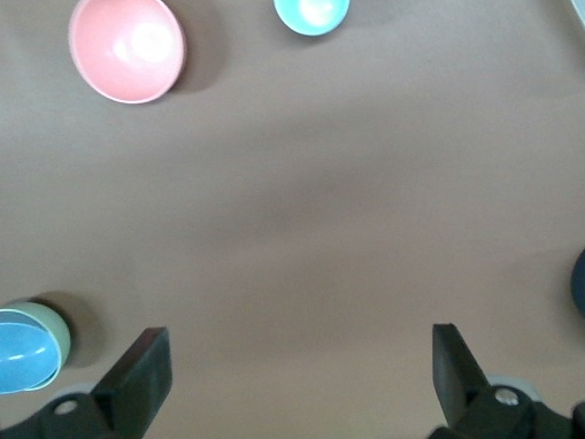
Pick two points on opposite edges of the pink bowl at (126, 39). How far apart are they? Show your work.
True size ~ 13.5 cm
Edge pixels: (87, 81), (165, 3)
Size in pixels = sqrt((165 - 87)**2 + (81 - 3)**2) = 110 px
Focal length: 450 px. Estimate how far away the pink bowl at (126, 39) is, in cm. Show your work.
Depth = focal length * true size / size in pixels = 450 * 13.5 / 110 = 55.2 cm
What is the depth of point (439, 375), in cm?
14.0
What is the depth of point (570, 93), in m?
0.524
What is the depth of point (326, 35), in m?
0.534
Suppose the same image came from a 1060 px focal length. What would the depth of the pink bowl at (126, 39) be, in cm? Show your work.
Depth = focal length * true size / size in pixels = 1060 * 13.5 / 110 = 130.1 cm
